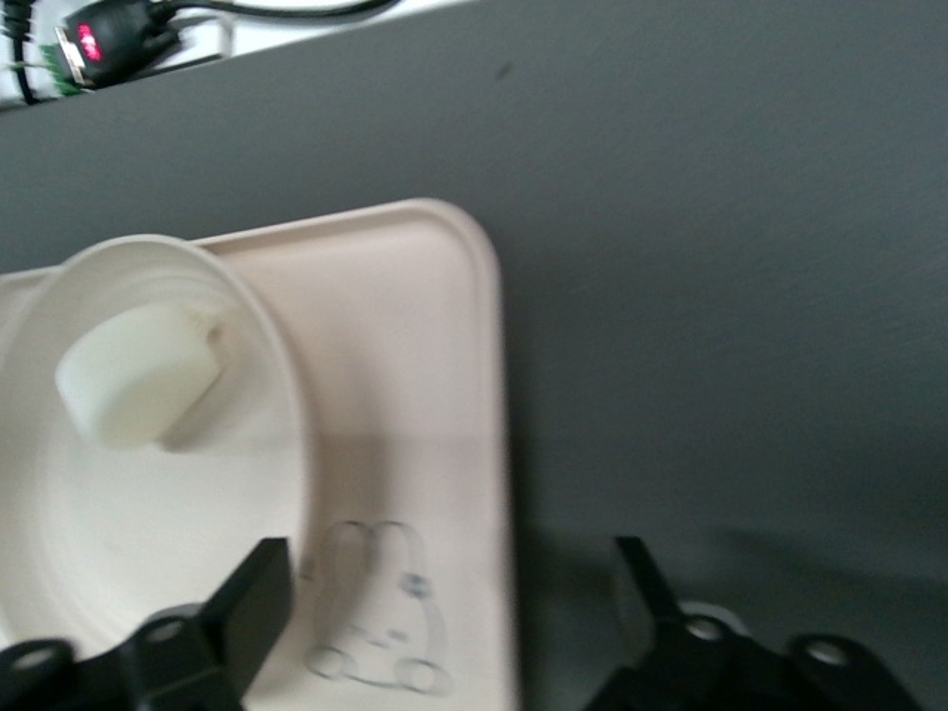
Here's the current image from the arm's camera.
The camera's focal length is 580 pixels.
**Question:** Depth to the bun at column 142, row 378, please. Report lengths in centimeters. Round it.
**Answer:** Maybe 21 cm.

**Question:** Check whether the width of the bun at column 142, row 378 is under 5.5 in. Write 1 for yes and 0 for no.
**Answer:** 1

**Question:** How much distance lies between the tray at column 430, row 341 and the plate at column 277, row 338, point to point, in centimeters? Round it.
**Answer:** 7 cm

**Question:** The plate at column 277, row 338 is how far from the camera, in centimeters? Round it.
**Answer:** Approximately 23 cm.

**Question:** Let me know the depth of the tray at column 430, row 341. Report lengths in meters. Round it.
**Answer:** 0.21 m or so.

